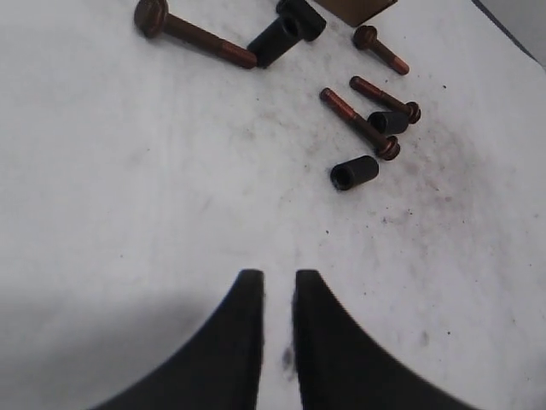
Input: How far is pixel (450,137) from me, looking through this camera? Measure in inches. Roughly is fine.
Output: 17 in.
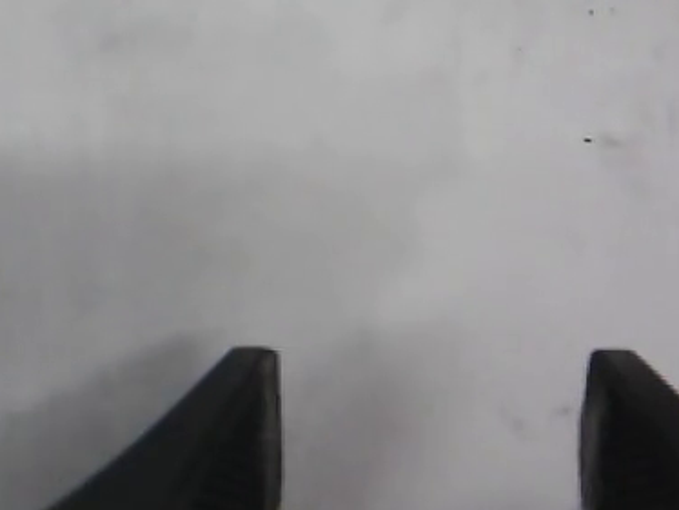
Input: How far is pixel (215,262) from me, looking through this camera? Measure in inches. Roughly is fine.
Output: 6 in.
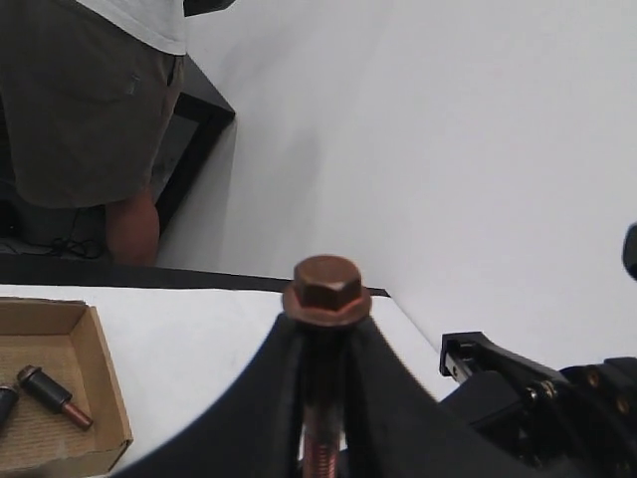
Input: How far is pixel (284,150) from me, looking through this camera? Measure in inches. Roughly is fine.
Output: 46 in.
